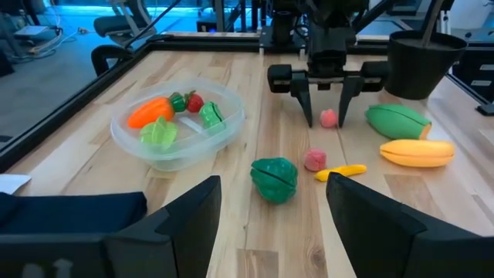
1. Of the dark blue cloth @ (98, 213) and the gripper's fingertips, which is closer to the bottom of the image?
the dark blue cloth @ (98, 213)
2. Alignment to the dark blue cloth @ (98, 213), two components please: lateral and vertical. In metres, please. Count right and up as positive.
[-0.162, -0.097]
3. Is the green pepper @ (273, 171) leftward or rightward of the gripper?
right
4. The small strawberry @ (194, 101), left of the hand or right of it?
left
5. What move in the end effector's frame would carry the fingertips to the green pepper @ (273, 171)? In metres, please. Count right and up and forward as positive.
[0.015, -0.064, 0.142]
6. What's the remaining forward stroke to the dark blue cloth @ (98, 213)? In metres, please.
0.112
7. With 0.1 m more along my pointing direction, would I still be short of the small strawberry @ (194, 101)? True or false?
true
